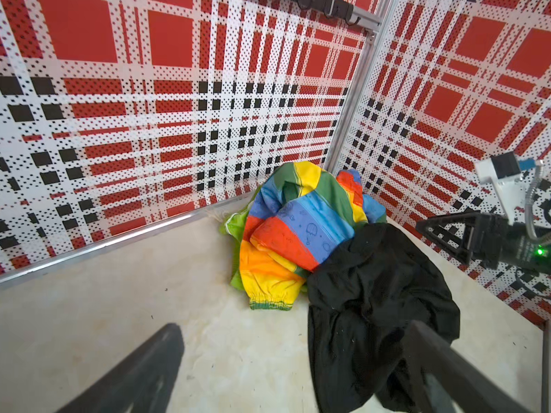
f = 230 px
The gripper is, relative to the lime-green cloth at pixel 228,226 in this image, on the right.
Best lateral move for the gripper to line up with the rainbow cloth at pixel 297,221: right.
